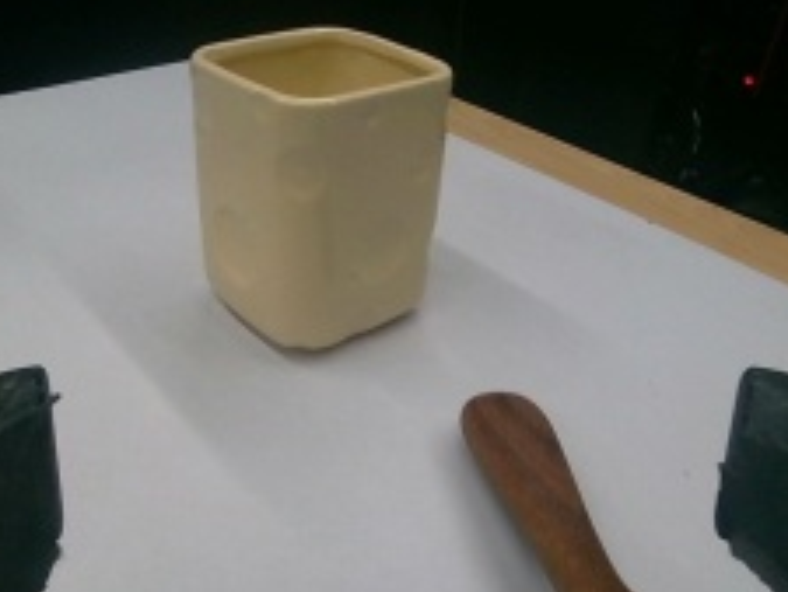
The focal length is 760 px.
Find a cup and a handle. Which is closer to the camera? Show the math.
Cup: at (355, 222), depth: about 28.8 cm
Handle: at (502, 422), depth: about 25.8 cm
Compare the depths: 25.8 < 28.8
Closer: handle
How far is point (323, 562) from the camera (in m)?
0.238
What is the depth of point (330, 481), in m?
0.266
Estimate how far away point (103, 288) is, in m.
0.359
